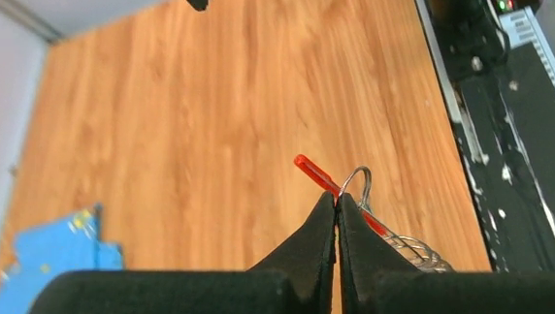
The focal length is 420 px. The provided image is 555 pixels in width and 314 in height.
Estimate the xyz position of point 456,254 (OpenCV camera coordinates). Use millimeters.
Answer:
(182, 100, 408)

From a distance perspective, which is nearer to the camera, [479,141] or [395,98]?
[479,141]

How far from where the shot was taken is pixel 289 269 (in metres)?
0.081

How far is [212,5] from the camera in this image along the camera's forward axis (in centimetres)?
73.7

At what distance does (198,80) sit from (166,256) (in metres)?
0.269

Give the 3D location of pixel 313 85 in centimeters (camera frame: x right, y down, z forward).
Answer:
(5.1, -9.8, 57.2)

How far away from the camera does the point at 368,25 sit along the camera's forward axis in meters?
0.571

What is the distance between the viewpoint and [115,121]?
72.0 centimetres

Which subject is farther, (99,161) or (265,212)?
(99,161)

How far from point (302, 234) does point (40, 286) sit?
62.7cm

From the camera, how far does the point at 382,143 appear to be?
1.613 feet

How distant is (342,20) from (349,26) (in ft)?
0.055

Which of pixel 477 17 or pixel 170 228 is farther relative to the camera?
pixel 170 228

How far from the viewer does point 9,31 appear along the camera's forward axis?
86.8 centimetres

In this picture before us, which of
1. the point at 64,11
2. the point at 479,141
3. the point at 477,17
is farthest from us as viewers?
the point at 64,11

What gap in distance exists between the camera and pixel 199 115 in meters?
0.643

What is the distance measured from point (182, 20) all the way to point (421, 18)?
41.9 cm

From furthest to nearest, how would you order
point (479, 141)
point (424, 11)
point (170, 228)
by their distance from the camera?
point (170, 228) > point (424, 11) > point (479, 141)

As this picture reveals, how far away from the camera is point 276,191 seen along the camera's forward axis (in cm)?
53.4

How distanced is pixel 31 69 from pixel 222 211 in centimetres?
58.1

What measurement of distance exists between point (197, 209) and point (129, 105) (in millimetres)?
251

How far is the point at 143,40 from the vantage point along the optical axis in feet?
2.552

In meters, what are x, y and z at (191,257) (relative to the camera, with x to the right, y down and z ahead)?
(-0.106, 0.126, 0.552)
